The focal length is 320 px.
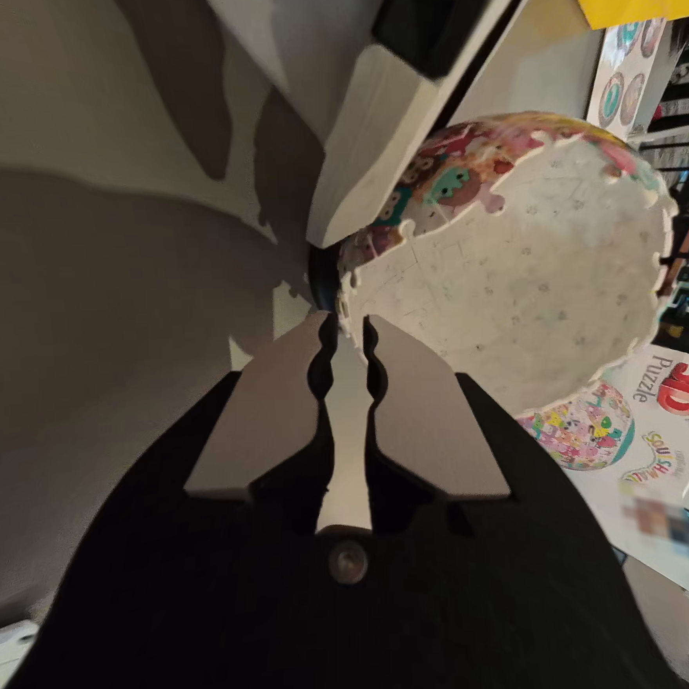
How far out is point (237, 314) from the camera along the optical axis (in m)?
0.15

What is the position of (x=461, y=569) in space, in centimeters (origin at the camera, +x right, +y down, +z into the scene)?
(1.8, 3.5, 4.8)

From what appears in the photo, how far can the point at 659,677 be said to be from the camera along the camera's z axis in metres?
0.04

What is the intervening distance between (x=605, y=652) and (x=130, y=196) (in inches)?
6.20

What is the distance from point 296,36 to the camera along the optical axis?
6.4 cm

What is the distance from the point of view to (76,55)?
9.2cm

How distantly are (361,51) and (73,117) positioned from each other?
0.09 metres

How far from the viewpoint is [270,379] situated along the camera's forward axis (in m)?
0.09

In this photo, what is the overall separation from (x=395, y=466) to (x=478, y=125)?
0.11m

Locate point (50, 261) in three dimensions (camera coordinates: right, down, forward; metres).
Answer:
(-0.094, -0.027, 0.103)

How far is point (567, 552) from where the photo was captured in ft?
0.17

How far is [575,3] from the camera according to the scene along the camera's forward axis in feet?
0.79

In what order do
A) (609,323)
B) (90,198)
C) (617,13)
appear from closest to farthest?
(90,198), (609,323), (617,13)

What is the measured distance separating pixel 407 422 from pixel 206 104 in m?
0.13

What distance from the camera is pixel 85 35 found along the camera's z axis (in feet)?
0.30

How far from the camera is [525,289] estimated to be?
138 millimetres

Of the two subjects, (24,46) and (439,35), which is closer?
(439,35)

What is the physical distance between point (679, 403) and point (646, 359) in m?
0.05

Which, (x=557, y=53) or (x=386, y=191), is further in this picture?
(x=557, y=53)

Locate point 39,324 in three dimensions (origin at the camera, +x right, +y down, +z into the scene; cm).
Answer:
(-10.0, -0.7, 10.7)

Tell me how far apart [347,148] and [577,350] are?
124 millimetres

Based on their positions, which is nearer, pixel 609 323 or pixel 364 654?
pixel 364 654

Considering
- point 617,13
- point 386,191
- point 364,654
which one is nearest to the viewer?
point 364,654
